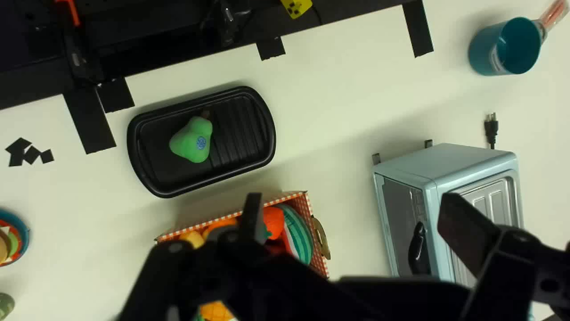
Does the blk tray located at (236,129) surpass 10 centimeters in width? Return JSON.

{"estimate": true}

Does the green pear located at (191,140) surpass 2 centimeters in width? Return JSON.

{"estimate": true}

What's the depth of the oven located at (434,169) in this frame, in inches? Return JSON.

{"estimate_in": 21.6}

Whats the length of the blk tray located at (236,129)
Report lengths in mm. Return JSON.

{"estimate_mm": 261}

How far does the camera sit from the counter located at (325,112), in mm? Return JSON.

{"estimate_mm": 663}

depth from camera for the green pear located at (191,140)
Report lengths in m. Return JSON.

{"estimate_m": 0.542}

